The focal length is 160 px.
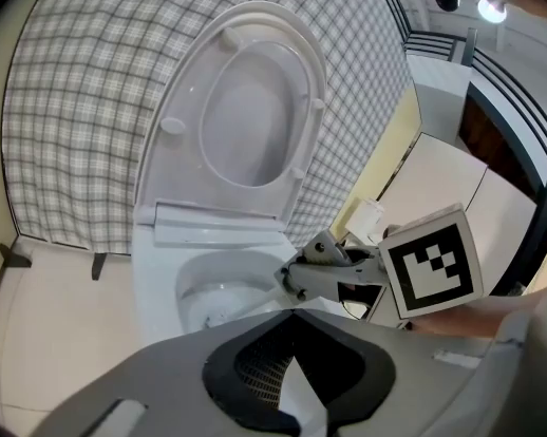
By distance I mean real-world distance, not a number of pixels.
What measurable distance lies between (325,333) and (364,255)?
0.465ft

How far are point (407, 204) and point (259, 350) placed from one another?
1998 millimetres

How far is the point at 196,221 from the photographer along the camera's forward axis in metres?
0.303

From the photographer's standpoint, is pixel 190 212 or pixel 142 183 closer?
pixel 142 183

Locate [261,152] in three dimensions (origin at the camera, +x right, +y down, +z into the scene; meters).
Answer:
(-0.032, -0.170, 0.395)

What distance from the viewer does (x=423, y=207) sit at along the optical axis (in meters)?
1.276

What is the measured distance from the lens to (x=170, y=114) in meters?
0.209

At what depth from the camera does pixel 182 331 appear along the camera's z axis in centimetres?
15.3

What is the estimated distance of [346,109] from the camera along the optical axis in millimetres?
697

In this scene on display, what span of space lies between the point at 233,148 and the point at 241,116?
7.4 cm

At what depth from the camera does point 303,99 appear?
1.131 feet

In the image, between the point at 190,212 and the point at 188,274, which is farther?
the point at 190,212

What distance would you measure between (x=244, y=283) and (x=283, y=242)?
154mm

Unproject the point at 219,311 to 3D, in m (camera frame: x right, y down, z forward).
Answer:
(-0.139, 0.232, 0.354)

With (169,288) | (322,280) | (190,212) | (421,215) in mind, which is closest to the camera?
(322,280)

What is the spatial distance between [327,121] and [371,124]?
1.410 ft

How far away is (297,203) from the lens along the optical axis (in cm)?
92.1

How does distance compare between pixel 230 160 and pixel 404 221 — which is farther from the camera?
pixel 404 221

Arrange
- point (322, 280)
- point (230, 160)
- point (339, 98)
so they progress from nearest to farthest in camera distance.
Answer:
point (322, 280)
point (230, 160)
point (339, 98)

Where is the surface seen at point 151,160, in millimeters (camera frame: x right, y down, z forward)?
(-205, -98, 228)

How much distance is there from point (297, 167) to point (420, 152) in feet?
6.360

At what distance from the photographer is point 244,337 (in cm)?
6.6

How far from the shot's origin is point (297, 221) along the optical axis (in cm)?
102.4
